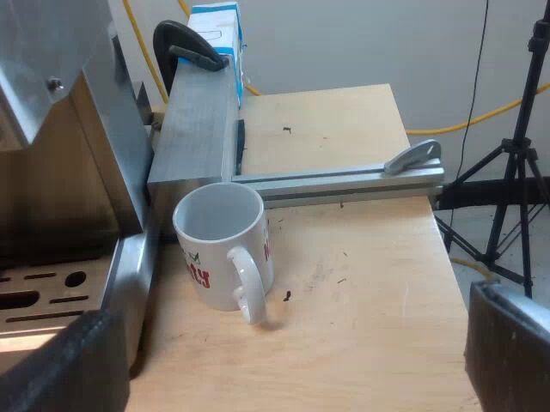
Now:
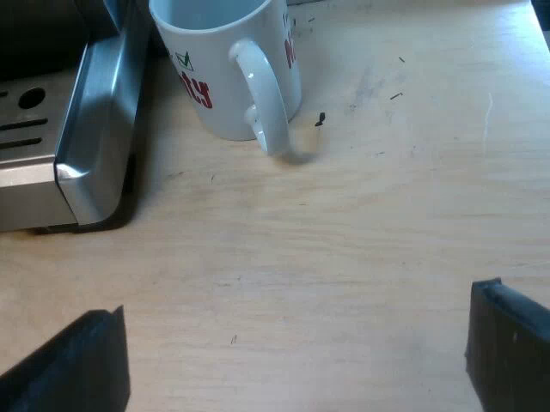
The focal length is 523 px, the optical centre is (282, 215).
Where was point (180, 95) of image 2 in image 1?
[182, 274]
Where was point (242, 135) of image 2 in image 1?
[230, 307]
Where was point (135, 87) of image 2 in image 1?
[150, 269]
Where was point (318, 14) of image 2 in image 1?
[285, 216]
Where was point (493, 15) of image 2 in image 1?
[408, 224]
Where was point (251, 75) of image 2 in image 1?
[242, 271]
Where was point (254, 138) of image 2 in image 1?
[239, 309]
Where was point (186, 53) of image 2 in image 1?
[196, 253]
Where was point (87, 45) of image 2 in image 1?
[119, 240]
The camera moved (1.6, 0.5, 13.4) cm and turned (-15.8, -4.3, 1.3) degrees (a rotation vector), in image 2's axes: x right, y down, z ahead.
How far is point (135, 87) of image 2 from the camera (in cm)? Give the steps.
Same point in image 1: (150, 269)
Lens distortion: small
With the camera's turn undone = (150, 269) rotated by (15.8, 4.3, -1.3) degrees = (190, 126)
Disparity in x = 190 − 135 = 55 px
Pixels from centre = 190 − 282 = -92 px
Depth = (focal length × move right − pixels from centre × move ahead) ÷ disparity = (523 × 1.6 − (-92) × 13.4) ÷ 55 = (836.8 − (-1232.8)) ÷ 55 = 2069.6 ÷ 55 = 37.6 cm
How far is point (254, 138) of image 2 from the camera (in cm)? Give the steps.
Same point in image 1: (239, 309)
Lens distortion: small
With the camera's turn undone = (239, 309) rotated by (15.8, 4.3, -1.3) degrees = (279, 164)
Disparity in y = 164 − 138 = 26 px
Pixels from centre = 164 − 215 = -51 px
Depth = (focal length × move down − pixels from centre × move ahead) ÷ disparity = (523 × 0.5 − (-51) × 13.4) ÷ 26 = (261.5 − (-683.4)) ÷ 26 = 944.9 ÷ 26 = 36.3 cm
